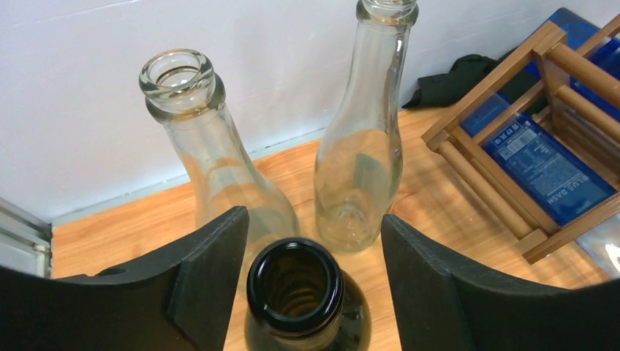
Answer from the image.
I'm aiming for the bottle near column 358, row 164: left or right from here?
right

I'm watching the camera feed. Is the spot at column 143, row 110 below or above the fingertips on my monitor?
above

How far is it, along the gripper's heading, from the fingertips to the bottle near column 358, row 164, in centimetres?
8.8 centimetres

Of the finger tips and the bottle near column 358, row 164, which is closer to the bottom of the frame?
the finger tips

